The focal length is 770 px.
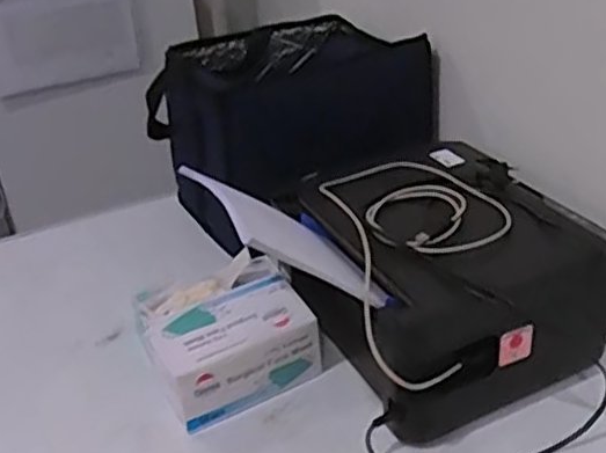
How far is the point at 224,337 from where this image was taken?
90.3cm

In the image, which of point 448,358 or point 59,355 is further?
point 59,355

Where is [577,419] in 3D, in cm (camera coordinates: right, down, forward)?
(29.9, 21.1, 83.0)

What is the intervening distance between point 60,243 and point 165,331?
0.34 meters

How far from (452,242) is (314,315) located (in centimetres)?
19.4

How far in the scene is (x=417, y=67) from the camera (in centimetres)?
120.4

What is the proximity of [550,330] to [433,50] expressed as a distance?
1.778ft

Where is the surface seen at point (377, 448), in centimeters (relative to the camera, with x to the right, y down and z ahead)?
(7.8, 23.4, 81.3)

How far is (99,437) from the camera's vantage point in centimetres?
92.8

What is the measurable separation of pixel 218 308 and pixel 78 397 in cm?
23.9

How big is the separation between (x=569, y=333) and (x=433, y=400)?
176 millimetres

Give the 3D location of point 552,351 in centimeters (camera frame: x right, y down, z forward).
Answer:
(27.8, 14.0, 84.9)

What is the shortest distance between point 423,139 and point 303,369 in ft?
1.65

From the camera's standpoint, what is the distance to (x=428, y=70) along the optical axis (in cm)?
121.7

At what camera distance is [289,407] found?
2.976 ft

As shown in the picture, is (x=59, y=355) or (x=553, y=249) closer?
(x=553, y=249)

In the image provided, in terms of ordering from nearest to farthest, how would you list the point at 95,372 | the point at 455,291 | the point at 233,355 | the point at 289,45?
the point at 455,291 → the point at 233,355 → the point at 95,372 → the point at 289,45

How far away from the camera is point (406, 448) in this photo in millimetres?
825

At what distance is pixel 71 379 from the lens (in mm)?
1032

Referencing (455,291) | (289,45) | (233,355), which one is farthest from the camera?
(289,45)

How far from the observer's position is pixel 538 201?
3.070ft

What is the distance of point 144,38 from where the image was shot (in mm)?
1440
